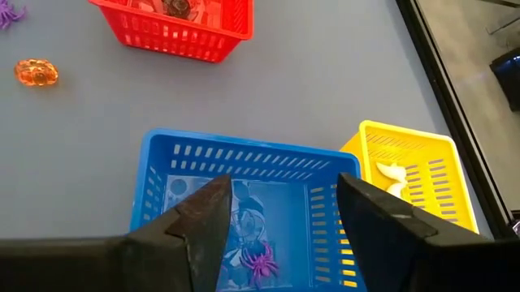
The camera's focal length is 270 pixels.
> To approach the white trinket at (394, 173) from its side facing away from the gripper, should you come in from the right or left, in the camera's view?
right
> If the small purple spider trinket at (258, 261) tows the white trinket at (394, 173) behind it, which way is the pair heading in the image, right or left?
left
